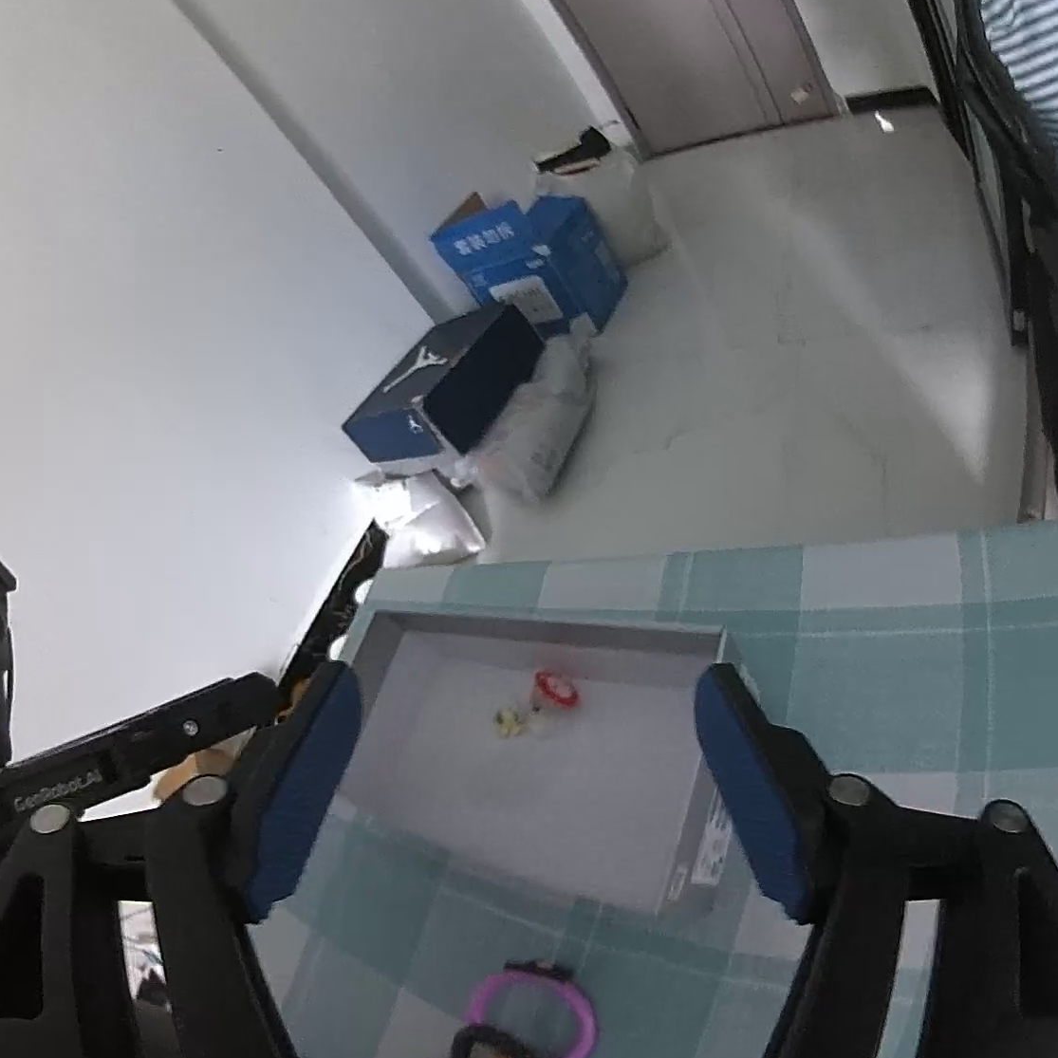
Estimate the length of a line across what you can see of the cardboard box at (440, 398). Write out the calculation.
Physical size ≈ 40.2 cm
Opposite edges: (380, 465), (520, 313)
Size in pixels = √((520 - 380)² + (465 - 313)²) = 207 px
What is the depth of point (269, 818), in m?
0.069
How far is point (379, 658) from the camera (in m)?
0.288
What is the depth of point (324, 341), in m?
1.083
